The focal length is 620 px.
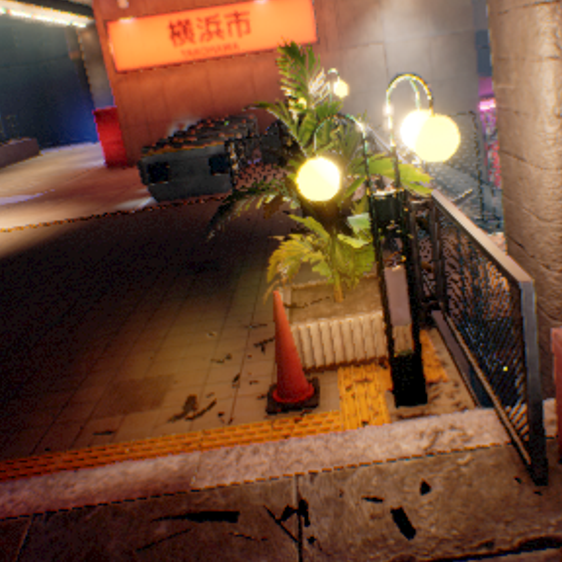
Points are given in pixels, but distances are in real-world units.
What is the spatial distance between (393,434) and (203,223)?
7729 millimetres

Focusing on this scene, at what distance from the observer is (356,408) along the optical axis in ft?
15.0

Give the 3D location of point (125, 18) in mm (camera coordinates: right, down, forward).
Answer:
(-4998, -8614, 20072)

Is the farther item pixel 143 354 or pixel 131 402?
pixel 143 354

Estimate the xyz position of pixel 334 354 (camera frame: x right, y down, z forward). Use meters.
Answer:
(0.45, 0.57, 5.09)

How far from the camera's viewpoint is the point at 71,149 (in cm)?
3390

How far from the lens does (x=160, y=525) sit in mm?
3833

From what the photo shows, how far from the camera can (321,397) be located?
4.84 m

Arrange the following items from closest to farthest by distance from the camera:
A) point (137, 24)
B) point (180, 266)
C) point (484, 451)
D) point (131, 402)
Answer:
point (484, 451) < point (131, 402) < point (180, 266) < point (137, 24)

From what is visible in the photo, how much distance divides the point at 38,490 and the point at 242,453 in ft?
4.34

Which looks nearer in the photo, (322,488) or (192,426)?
(322,488)

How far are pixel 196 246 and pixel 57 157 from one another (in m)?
23.2

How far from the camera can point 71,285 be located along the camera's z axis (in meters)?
8.88

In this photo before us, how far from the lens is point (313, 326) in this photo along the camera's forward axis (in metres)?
5.02

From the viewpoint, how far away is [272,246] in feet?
29.7

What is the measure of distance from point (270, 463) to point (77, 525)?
117cm

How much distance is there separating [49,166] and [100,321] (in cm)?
2086

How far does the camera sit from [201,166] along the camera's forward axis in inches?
541

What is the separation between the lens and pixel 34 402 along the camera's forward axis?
565 centimetres

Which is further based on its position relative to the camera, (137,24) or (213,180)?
(137,24)

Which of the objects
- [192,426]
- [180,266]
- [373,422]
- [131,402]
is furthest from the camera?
[180,266]

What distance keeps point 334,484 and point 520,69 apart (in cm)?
326

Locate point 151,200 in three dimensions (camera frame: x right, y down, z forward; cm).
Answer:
(-293, -192, 1452)
